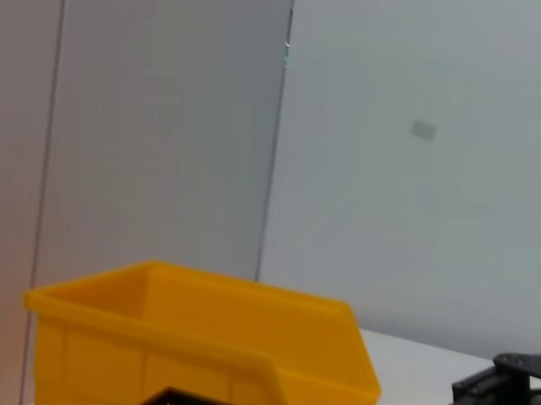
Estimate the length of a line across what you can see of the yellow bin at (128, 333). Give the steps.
Actual span ≈ 22.7 cm
Edges: (37, 344), (363, 344)
Apparent span = 363 - 37 = 326 px
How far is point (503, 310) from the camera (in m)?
0.846
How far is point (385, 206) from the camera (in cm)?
89.0
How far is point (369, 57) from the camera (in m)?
0.897
